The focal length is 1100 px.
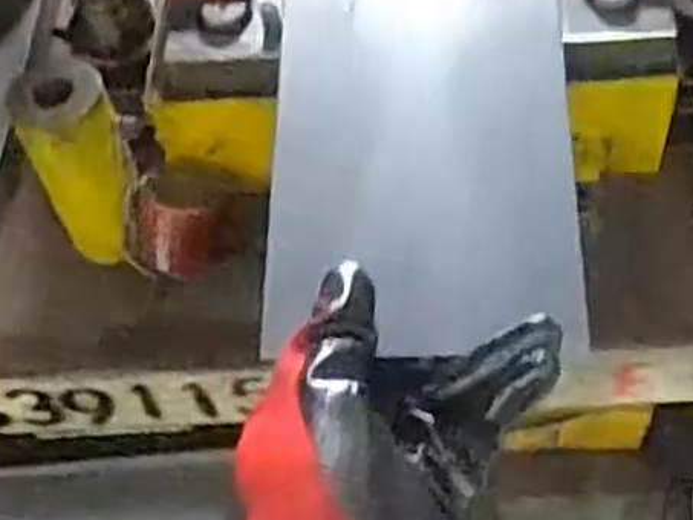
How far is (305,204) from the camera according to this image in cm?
43.9

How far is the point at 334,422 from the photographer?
34.9cm

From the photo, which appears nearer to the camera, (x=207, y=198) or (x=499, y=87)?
(x=499, y=87)

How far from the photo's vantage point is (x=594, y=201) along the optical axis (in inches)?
20.29

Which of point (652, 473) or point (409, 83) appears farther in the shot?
point (652, 473)

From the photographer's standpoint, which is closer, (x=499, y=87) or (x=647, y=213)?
(x=499, y=87)

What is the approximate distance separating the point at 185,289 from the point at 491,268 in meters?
0.160

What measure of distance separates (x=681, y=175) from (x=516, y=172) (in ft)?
0.404

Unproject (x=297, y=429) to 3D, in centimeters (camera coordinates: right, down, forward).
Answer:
(-1.5, 5.3, 34.9)

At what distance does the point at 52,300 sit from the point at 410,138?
191 millimetres

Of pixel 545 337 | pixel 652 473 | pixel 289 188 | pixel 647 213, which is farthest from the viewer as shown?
pixel 652 473

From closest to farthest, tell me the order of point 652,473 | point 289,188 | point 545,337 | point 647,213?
point 545,337, point 289,188, point 647,213, point 652,473

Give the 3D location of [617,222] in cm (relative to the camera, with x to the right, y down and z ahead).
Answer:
(12.7, -1.8, 50.8)

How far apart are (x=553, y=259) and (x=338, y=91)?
4.60 inches

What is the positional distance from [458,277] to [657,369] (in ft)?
0.395

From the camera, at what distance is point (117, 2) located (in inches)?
21.10

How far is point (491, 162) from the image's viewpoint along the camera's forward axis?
0.443 m

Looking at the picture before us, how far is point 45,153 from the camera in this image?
47.2cm

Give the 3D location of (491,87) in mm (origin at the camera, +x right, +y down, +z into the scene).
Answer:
(61, -72, 458)

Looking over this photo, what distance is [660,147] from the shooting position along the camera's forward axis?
50.7cm

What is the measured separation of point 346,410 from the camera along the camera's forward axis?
35.2cm

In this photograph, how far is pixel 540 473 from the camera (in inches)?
22.82
